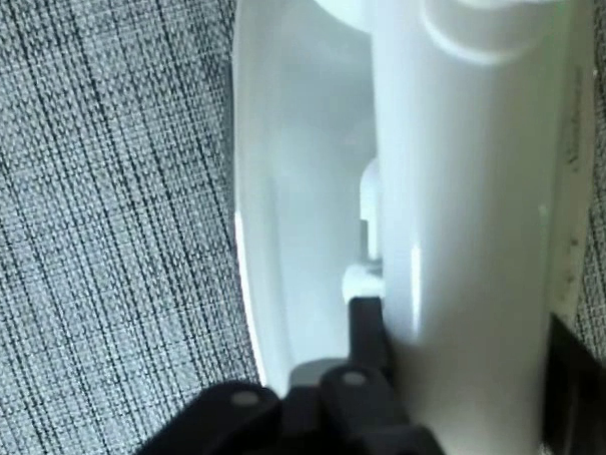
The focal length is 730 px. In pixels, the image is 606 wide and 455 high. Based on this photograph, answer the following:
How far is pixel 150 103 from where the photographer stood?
10.08 inches

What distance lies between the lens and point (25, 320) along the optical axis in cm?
26.6

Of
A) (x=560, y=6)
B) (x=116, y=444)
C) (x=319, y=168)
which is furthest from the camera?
(x=116, y=444)

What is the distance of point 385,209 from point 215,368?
0.153 meters

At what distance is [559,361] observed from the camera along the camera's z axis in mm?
143

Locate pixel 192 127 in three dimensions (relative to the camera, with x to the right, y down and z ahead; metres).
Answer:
(-0.038, -0.035, 0.258)

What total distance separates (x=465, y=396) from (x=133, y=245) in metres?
0.157

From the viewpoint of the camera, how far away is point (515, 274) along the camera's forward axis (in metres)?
0.132

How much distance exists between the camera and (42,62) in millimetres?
253

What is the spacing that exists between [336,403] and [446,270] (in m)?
0.032

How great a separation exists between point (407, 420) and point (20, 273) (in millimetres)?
190

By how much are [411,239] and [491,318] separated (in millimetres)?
21

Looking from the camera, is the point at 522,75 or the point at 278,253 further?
the point at 278,253

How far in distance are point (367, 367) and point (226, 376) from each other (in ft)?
0.490

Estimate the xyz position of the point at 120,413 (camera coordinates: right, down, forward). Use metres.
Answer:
(-0.068, 0.069, 0.273)

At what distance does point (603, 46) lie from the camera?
0.836 ft

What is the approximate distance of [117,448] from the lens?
0.904ft

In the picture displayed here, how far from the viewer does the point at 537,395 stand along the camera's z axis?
143mm

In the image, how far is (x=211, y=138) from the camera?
259 millimetres

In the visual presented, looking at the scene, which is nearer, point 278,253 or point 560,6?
point 560,6

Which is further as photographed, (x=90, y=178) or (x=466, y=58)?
(x=90, y=178)

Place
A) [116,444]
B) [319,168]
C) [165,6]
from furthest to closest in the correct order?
[116,444] > [165,6] > [319,168]

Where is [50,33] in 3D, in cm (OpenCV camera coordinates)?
(-8.5, -6.5, 25.1)
